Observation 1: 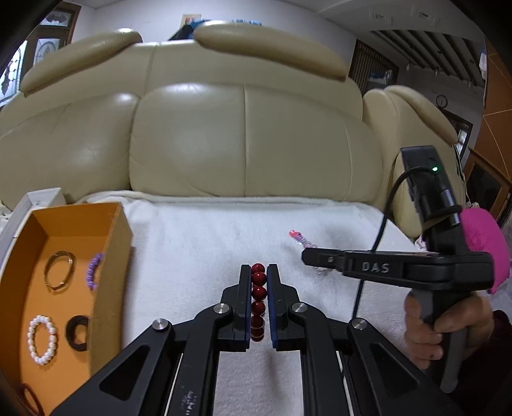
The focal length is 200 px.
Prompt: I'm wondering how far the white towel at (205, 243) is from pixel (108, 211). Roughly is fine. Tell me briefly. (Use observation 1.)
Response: Estimated: 0.14 m.

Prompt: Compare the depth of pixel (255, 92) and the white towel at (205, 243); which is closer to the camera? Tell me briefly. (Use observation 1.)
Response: Going with the white towel at (205, 243).

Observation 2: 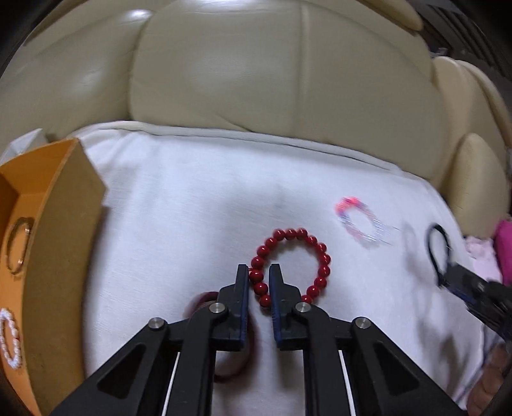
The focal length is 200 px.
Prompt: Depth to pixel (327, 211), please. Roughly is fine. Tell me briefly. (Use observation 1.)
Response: That's 0.41 m.

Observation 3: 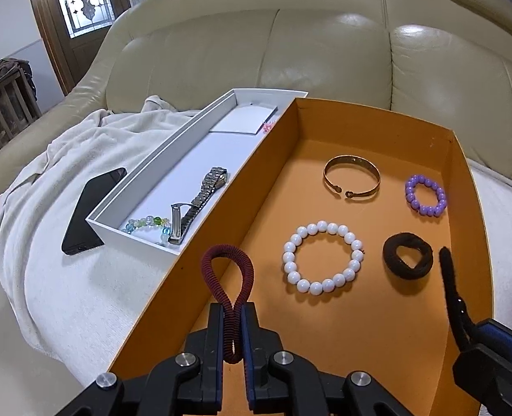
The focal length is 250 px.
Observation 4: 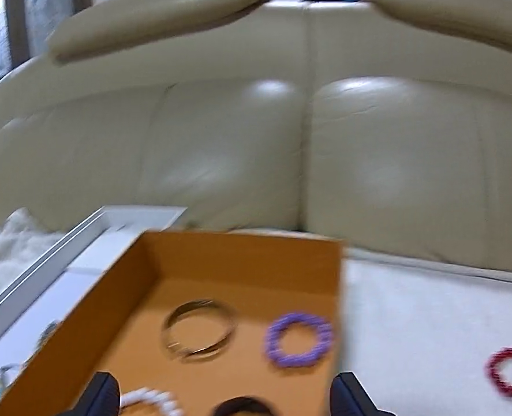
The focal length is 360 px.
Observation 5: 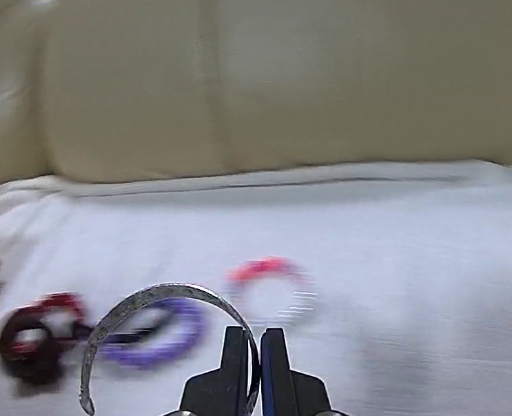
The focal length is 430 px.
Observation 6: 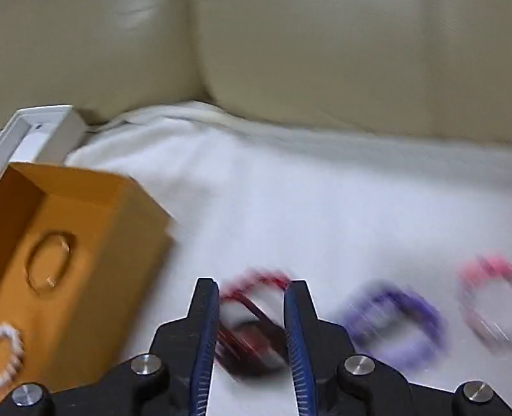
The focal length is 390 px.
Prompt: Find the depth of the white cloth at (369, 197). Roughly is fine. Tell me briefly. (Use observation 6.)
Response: Maybe 0.28 m.

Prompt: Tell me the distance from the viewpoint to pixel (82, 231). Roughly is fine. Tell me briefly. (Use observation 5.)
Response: Maybe 0.36 m.

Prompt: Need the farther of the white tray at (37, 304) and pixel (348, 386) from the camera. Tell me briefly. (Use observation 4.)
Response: I think the white tray at (37, 304).

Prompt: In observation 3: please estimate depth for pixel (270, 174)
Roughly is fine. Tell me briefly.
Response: The camera is 0.25 m from pixel (270, 174).

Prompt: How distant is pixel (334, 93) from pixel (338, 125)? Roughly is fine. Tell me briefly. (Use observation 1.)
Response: Just about 0.18 m.

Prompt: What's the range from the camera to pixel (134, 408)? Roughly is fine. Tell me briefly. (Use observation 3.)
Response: Depth: 0.05 m.

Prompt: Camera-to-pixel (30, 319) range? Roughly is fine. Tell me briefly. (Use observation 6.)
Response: Roughly 0.31 m from the viewpoint.

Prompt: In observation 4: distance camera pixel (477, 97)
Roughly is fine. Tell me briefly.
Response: Roughly 0.43 m.

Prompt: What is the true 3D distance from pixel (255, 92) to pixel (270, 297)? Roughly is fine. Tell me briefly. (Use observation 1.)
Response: Looks like 0.43 m.

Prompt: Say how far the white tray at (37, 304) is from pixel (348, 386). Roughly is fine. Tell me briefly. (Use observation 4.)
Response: The distance is about 0.37 m.

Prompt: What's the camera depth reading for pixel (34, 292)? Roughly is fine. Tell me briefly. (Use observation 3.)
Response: It's about 0.22 m away.

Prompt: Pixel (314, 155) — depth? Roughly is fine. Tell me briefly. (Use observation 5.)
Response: I'd estimate 0.33 m.

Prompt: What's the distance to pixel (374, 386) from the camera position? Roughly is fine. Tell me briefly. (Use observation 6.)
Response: That's 0.07 m.

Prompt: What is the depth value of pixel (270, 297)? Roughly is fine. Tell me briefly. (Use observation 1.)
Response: 0.09 m, roughly.

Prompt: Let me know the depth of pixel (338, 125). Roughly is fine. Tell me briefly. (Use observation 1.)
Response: Depth: 0.43 m.

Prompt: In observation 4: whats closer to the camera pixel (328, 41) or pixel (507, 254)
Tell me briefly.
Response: Pixel (507, 254) is nearer the lens.

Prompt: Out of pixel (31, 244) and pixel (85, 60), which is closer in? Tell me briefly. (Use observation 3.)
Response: Pixel (31, 244) is closer to the camera.

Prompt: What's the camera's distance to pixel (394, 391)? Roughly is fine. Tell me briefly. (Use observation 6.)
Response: Pixel (394, 391) sits about 0.07 m away.

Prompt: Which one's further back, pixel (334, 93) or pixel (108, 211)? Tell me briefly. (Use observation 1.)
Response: My answer is pixel (334, 93).

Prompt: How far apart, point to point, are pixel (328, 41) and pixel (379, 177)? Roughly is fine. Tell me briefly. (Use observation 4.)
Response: roughly 0.30 m

